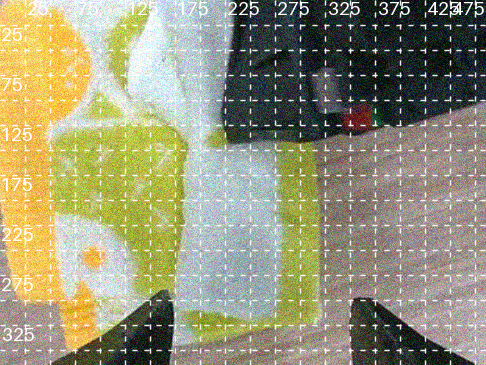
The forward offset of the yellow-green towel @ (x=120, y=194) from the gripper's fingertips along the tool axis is 0.06 m.
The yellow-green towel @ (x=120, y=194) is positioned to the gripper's left.
